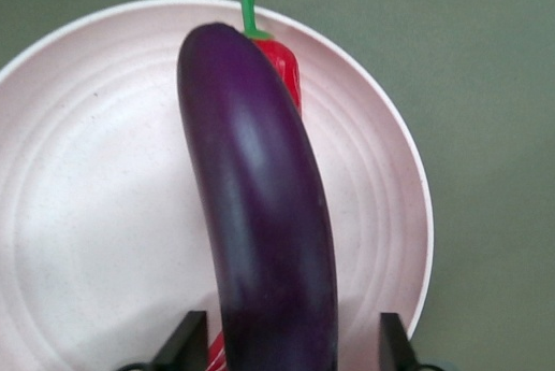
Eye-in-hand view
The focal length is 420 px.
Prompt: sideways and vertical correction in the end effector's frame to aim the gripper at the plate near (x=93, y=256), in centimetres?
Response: left: 8.9 / up: 2.4

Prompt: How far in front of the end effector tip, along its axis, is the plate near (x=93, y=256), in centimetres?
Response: 2.0

